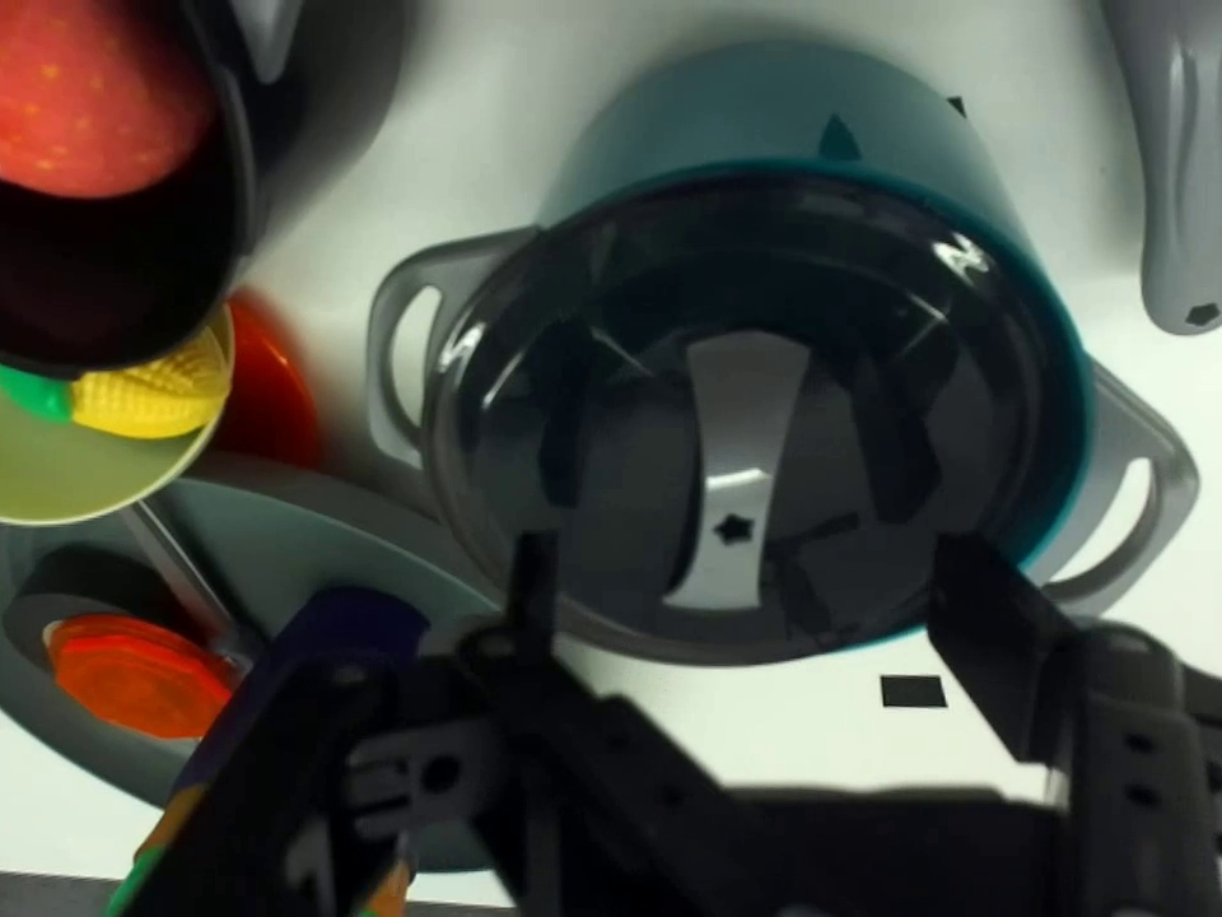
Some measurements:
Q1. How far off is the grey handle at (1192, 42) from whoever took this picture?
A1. around 0.168 metres

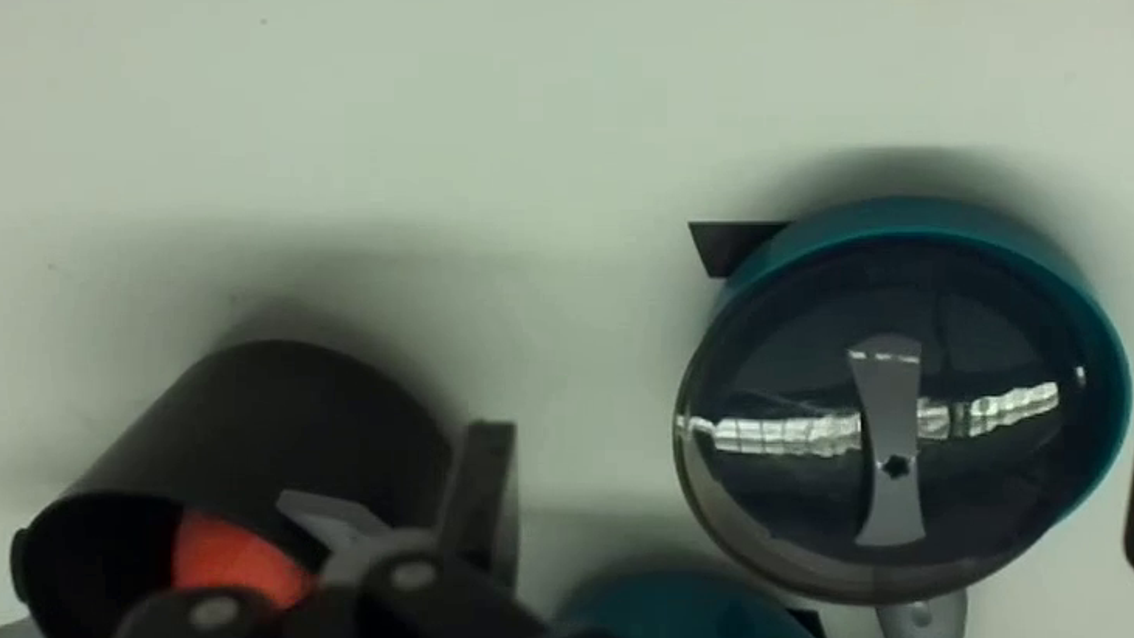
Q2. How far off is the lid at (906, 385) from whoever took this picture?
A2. around 0.287 metres

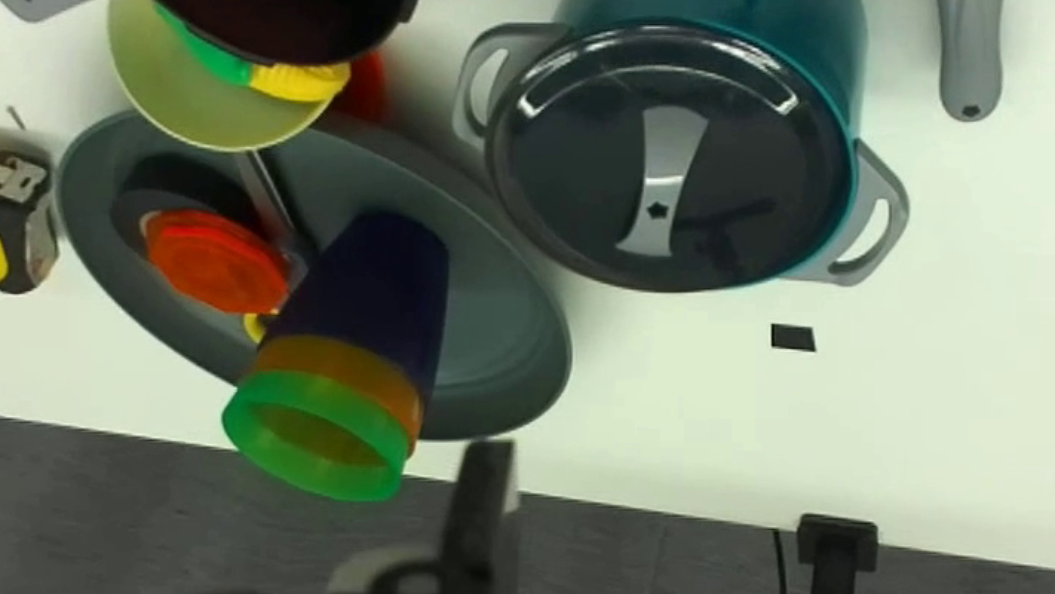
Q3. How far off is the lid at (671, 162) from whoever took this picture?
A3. around 0.334 metres

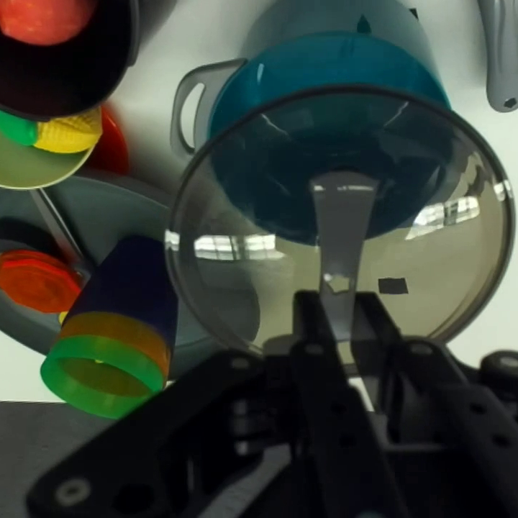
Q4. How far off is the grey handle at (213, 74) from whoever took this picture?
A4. around 0.225 metres

